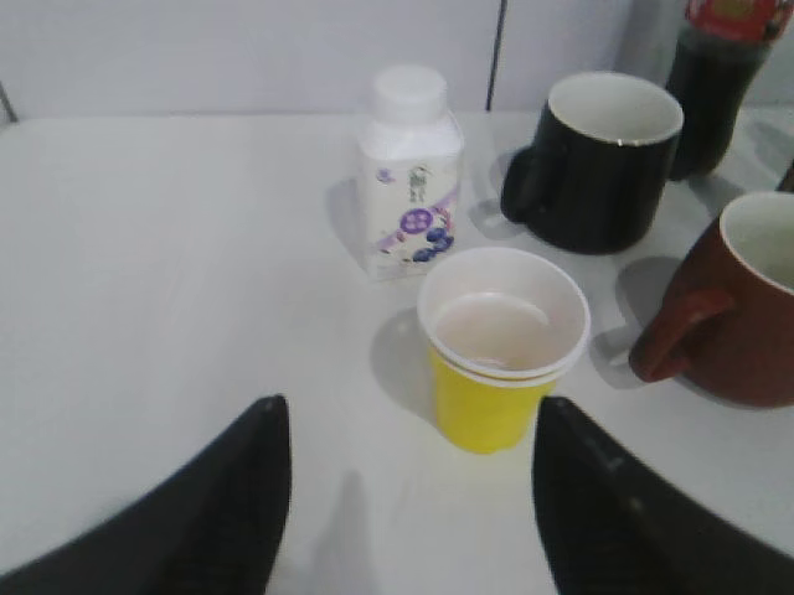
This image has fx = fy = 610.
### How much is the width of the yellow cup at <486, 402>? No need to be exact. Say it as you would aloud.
Sixty-five millimetres

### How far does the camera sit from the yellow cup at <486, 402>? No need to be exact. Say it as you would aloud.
Two hundred fifty-four millimetres

